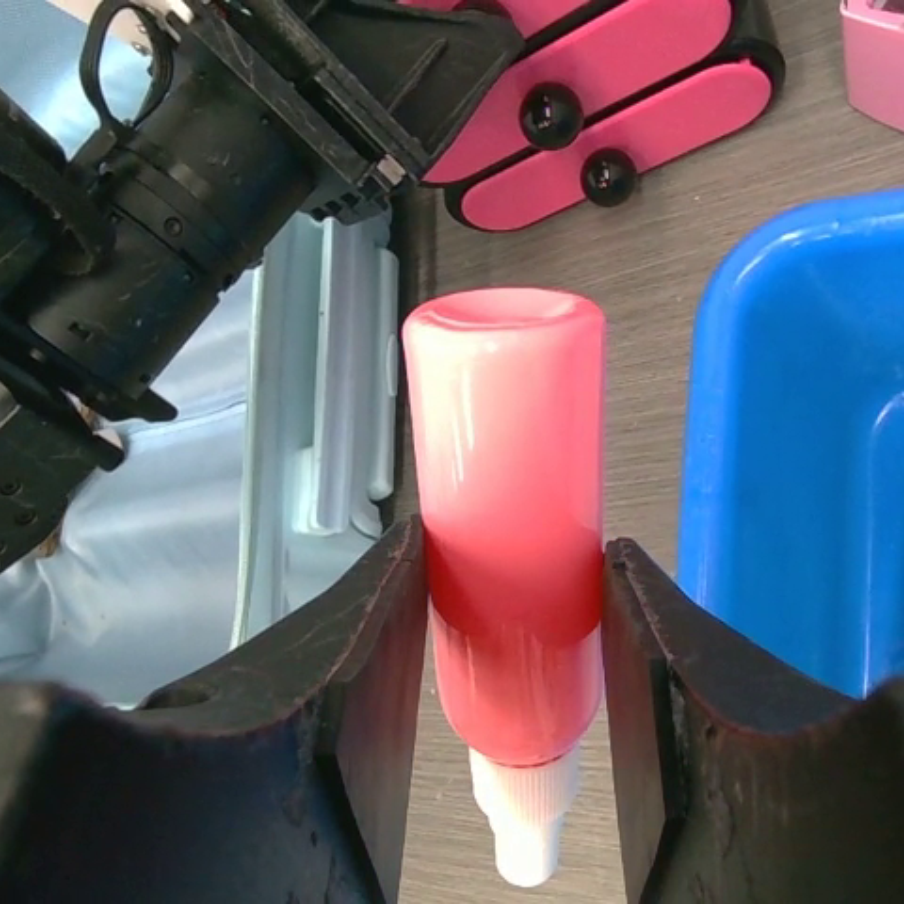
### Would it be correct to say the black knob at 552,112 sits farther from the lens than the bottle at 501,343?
yes

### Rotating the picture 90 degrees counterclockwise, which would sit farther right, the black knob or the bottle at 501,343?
the bottle

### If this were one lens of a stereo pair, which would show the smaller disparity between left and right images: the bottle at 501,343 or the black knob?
the black knob

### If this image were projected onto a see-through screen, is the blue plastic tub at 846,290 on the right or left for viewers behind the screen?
left

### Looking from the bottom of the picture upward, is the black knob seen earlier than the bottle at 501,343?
no

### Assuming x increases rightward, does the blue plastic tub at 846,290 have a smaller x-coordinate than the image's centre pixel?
no

